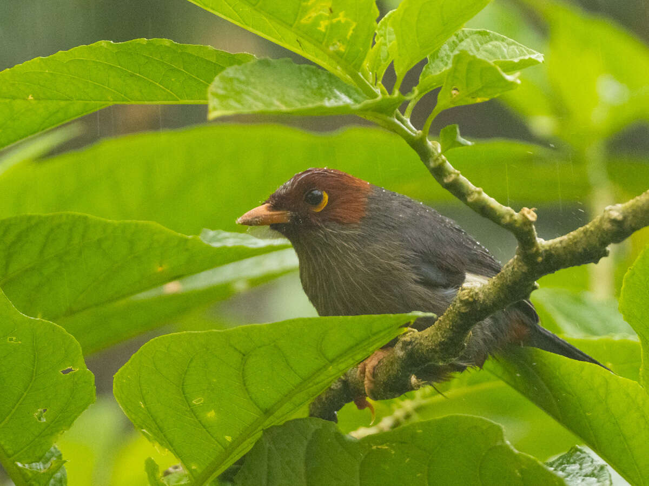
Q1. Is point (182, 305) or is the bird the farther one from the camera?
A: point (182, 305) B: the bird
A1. A

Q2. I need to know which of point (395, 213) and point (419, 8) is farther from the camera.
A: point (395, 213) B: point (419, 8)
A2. A

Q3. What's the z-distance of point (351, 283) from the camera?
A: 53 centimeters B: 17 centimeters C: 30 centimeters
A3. A

